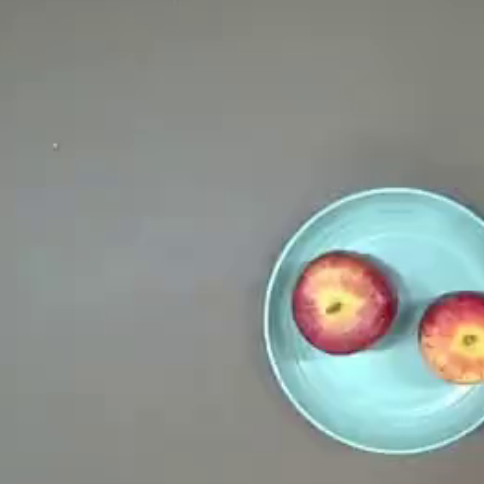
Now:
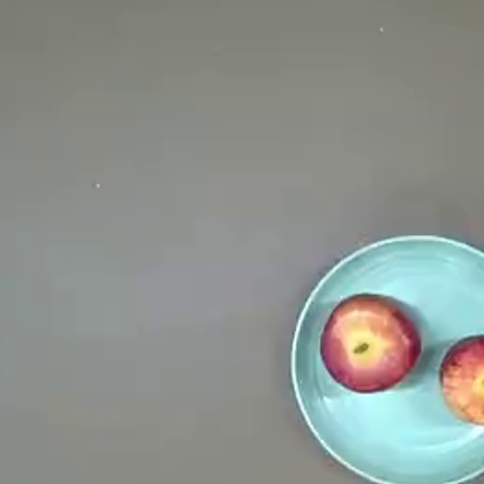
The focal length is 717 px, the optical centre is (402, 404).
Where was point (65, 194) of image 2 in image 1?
[23, 155]
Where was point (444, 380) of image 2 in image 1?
[422, 339]
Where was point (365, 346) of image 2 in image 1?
[338, 306]
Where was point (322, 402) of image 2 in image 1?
[298, 366]
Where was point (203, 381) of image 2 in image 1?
[174, 349]
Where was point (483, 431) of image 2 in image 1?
[465, 391]
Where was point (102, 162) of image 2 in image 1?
[59, 121]
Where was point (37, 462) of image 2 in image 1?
[8, 437]
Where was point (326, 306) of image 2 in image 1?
[298, 266]
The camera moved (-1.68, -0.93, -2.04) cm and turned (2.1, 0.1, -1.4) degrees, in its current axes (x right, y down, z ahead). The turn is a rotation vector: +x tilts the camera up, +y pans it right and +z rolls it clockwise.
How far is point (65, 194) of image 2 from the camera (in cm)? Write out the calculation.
In image 1: (23, 155)
Lens distortion: too large to triangulate
Depth by eye ≈ 58.4 cm
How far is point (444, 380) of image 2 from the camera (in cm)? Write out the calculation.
In image 1: (422, 339)
Lens distortion: small
Without the rotation = (422, 339) rotated by (-2.1, -0.1, 1.4) degrees = (422, 366)
Parallax in x = 422 - 444 = -22 px
Pixels from centre = 422 - 402 = 20 px
Depth = (focal length * move right - pixels from centre * move ahead) / parallax = (717 * (-1.68) - 20 * (-2.04)) / (-22) = (-1204.56 - (-40.8)) / (-22) = -1163.76 / (-22) = 52.9 cm
